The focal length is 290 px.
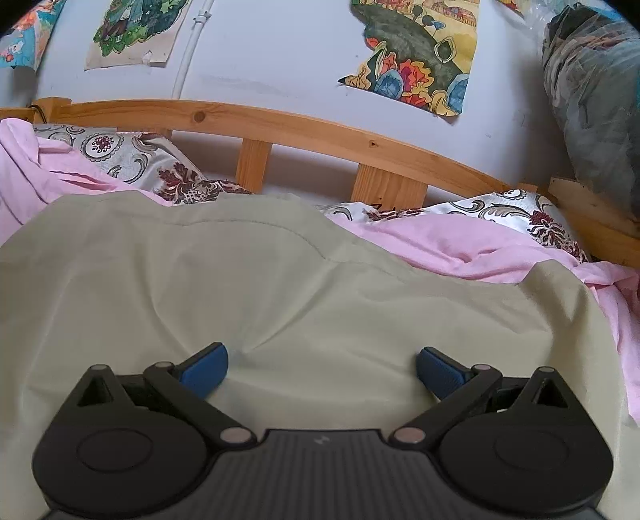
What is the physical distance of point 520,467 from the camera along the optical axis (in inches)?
1.53

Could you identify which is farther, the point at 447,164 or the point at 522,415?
the point at 447,164

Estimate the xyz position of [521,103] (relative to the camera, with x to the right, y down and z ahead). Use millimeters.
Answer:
(415, -366, 438)

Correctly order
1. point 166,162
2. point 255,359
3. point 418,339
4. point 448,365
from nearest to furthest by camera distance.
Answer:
1. point 448,365
2. point 255,359
3. point 418,339
4. point 166,162

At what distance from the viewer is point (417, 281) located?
0.190m

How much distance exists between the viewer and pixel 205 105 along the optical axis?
15.64 inches

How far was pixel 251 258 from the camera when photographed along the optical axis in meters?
0.157

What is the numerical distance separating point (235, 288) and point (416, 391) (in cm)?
10.0

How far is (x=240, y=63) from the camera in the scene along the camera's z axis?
0.428 metres

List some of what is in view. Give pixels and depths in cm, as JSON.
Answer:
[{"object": "wooden headboard", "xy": [304, 123], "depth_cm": 41.4}, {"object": "khaki garment", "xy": [248, 288], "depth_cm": 14.7}]

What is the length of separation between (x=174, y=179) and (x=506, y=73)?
2.176 ft

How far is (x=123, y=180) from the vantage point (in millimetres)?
347

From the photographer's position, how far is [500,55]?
401 millimetres

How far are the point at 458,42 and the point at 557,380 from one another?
626 millimetres

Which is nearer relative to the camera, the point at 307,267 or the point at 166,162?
the point at 307,267

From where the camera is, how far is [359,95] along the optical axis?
0.456m

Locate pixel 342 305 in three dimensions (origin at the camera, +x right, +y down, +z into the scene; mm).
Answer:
(10, 14, 155)

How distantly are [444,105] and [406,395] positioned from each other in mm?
539
